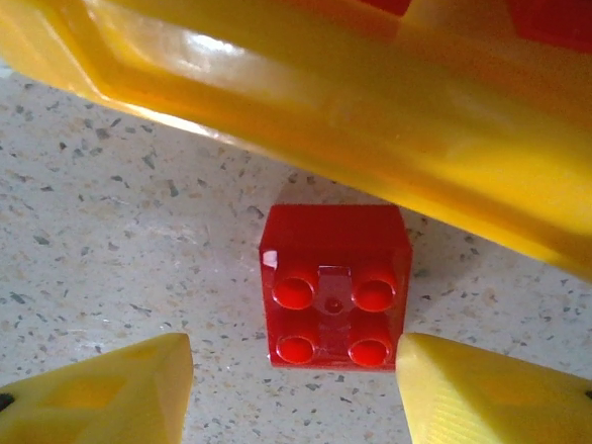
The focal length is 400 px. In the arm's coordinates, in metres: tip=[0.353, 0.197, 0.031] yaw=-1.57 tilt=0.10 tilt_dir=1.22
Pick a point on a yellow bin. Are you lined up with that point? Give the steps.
Yellow bin: at (368, 120)
Going straight down, the gripper lands at: (294, 352)
Error right in the image ≈ 0.011 m
Error up in the image ≈ 0.058 m
Image right, in the arm's axes = (cos(yaw), sin(yaw)) = (cos(-1.57), sin(-1.57)) = (0.001, -1.000)
Image up, in the arm's axes = (-sin(yaw), cos(yaw)) = (1.000, 0.001)
Move = error right × image right + error up × image up = 0.011 × (0.001, -1.000) + 0.058 × (1.000, 0.001) = (0.058, -0.011) m
Goal = tip + move = (0.353, 0.197) + (0.058, -0.011) = (0.411, 0.186) m
Distance to move = √(0.058² + (-0.011)²) = 0.059 m
Lined up (within 0.02 m)? 0.059 ≥ 0.02, so no
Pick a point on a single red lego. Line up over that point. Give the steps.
Single red lego: at (335, 297)
Going straight down, the gripper lands at: (294, 352)
Error right in the image ≈ 0.009 m
Error up in the image ≈ 0.014 m
Image right, in the arm's axes = (cos(yaw), sin(yaw)) = (cos(-1.57), sin(-1.57)) = (0.001, -1.000)
Image up, in the arm's axes = (-sin(yaw), cos(yaw)) = (1.000, 0.001)
Move = error right × image right + error up × image up = 0.009 × (0.001, -1.000) + 0.014 × (1.000, 0.001) = (0.014, -0.009) m
Goal = tip + move = (0.353, 0.197) + (0.014, -0.009) = (0.367, 0.188) m
Distance to move = √(0.014² + (-0.009)²) = 0.017 m
Lined up before moving (within 0.02 m)? 0.017 < 0.02, so yes
